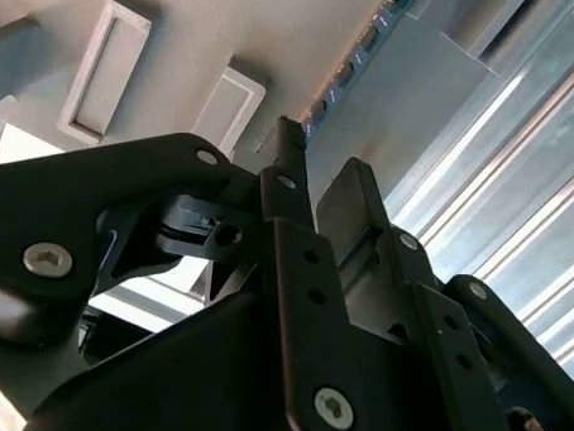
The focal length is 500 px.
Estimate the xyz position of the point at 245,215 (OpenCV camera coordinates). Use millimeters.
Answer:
(-9, 0, 116)

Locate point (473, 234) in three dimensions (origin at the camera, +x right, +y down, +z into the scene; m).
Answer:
(0.090, 0.009, 0.243)

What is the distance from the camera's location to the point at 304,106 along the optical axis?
0.202 m

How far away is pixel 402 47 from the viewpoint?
0.617ft

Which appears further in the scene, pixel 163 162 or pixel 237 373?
pixel 163 162

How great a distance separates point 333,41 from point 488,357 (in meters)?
0.126

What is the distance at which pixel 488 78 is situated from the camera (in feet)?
0.652

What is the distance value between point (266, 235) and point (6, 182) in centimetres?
4.7

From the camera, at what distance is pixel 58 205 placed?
0.272 feet

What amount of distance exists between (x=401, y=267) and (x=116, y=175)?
65mm

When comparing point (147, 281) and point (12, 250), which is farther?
point (147, 281)

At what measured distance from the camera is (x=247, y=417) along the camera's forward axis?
0.068 meters

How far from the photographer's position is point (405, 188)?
227 mm

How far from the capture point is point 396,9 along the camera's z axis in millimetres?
162

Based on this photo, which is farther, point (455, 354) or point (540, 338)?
point (540, 338)

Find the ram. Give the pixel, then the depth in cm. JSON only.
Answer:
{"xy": [354, 61], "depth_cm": 18.2}

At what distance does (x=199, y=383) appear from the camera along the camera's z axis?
6.9 cm

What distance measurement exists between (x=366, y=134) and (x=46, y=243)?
155 mm
